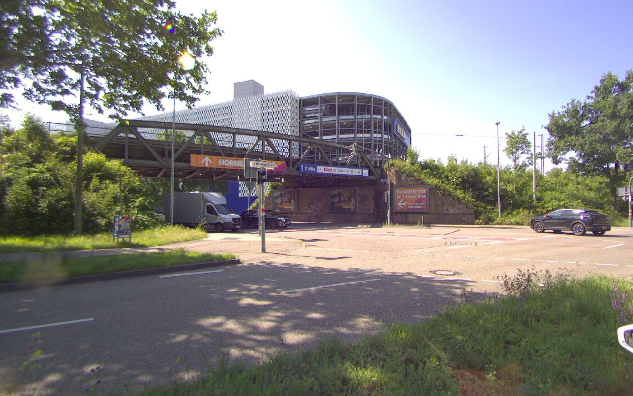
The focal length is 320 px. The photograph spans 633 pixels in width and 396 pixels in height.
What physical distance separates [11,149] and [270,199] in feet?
92.1

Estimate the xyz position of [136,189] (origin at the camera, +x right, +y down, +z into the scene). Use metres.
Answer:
(-12.69, -0.72, 22.55)

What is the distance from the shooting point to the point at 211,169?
34225mm

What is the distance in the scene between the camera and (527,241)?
15.6 m

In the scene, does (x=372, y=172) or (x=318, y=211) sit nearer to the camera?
(x=372, y=172)

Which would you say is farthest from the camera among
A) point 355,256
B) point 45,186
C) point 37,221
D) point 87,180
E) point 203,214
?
point 203,214

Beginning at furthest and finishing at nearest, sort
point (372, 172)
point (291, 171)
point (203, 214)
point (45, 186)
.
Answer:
point (372, 172) → point (291, 171) → point (203, 214) → point (45, 186)

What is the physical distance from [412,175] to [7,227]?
33.3 meters

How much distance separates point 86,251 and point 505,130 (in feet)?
156

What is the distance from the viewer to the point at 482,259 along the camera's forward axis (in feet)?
32.3

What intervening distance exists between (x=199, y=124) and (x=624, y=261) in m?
28.7

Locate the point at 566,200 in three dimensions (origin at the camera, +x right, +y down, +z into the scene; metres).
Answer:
(26.43, 0.06, 34.69)

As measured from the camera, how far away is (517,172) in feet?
140

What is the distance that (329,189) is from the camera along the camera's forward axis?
4059cm

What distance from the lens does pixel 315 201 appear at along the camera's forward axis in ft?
137

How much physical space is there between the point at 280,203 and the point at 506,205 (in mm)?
26716

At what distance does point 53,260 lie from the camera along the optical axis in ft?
27.5

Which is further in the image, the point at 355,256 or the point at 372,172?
the point at 372,172

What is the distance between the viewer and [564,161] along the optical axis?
53.5 metres

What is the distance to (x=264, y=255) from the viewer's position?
11.2 meters

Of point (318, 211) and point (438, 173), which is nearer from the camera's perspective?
point (438, 173)

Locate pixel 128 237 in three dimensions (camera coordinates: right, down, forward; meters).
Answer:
(-8.28, 1.55, 14.09)

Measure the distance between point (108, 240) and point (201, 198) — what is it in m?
11.5
